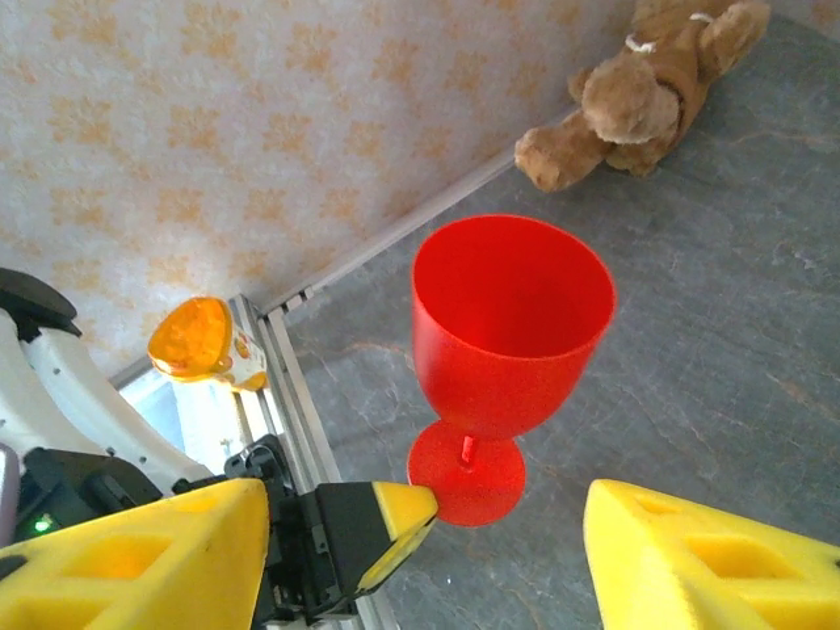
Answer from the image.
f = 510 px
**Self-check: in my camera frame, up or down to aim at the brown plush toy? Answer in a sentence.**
In image space, the end effector points at the brown plush toy after moving up.

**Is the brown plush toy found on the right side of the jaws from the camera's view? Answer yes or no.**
Yes

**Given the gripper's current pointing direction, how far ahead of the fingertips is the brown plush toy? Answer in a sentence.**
Along the tool axis, the brown plush toy sits beyond the tool tip by 37.8 cm.

